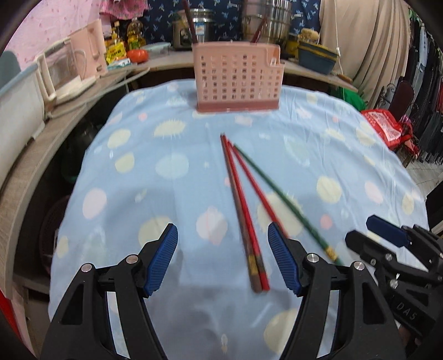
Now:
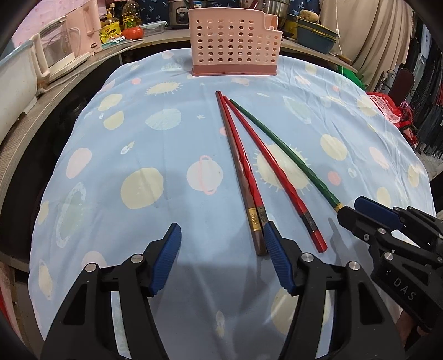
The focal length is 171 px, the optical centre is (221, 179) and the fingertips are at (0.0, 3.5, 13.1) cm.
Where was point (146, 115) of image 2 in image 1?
[155, 160]
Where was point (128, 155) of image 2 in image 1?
[142, 203]
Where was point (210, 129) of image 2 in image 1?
[215, 179]
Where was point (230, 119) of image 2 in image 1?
[234, 167]
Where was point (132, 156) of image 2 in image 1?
[145, 204]
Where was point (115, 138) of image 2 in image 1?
[128, 183]
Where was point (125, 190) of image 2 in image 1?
[142, 236]
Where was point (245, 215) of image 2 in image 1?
[246, 262]
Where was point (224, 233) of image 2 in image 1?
[228, 277]
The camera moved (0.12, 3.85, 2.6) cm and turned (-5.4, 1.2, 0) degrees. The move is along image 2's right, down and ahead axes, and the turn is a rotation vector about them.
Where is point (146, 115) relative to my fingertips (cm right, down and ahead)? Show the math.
Same point in image 1: (155, 160)
Lens distortion: too large to triangulate
Depth ≈ 21.0 cm
Right of the camera ≈ -10.6 cm
Down from the camera ≈ -9.0 cm
From the fingertips = (right, down, depth) - fingertips = (-10.6, -9.0, 21.0) - (0.0, 3.5, 13.1) = (-10.6, -12.5, 7.9) cm
Would closing now pinch that exact spot? no
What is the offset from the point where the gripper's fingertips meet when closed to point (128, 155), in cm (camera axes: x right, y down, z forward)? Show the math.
Same point in image 1: (142, 203)
Lens distortion: too large to triangulate
Depth ≈ 17.1 cm
Right of the camera ≈ -10.5 cm
Down from the camera ≈ -2.7 cm
From the fingertips = (right, down, depth) - fingertips = (-10.5, -2.7, 17.1) - (0.0, 3.5, 13.1) = (-10.5, -6.2, 4.0) cm
Would closing now pinch that exact spot? no
